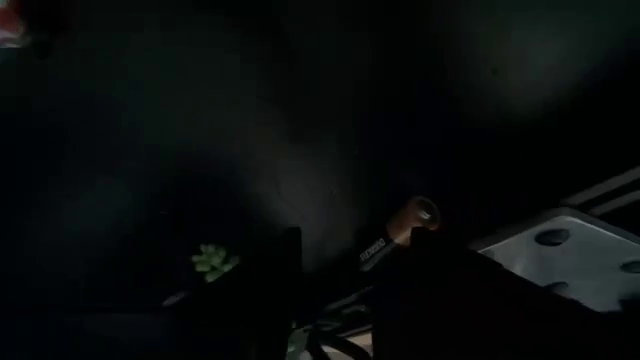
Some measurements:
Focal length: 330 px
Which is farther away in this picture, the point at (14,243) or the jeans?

Can't see any jeans

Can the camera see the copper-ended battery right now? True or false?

True

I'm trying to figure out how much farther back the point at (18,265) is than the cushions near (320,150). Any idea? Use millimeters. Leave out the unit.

Not found

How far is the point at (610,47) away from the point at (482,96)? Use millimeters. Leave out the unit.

29

